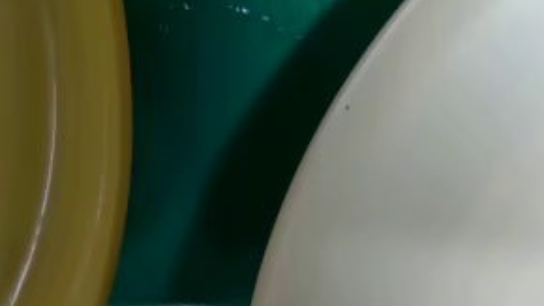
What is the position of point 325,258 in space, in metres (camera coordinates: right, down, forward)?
(0.008, 0.016, 0.096)

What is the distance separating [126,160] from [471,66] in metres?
0.055

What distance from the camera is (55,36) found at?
0.087 metres

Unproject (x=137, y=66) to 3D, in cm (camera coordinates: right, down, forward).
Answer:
(-2.1, -1.3, 9.3)

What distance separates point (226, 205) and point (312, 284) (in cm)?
1.9

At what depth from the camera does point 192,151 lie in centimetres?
9.9

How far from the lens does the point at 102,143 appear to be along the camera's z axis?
0.093 m

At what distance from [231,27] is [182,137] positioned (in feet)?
0.063

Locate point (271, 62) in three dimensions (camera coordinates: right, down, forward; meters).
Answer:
(0.000, -0.014, 0.097)

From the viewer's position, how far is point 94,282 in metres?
0.100

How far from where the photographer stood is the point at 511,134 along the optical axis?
0.322ft

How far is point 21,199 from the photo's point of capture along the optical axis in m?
0.093

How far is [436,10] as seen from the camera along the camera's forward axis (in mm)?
90

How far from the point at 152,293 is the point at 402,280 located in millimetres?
42

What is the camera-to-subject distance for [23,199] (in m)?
0.093

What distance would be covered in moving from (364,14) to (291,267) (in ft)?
0.136

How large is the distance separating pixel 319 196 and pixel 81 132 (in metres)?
0.038

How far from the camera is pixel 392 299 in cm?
10.1
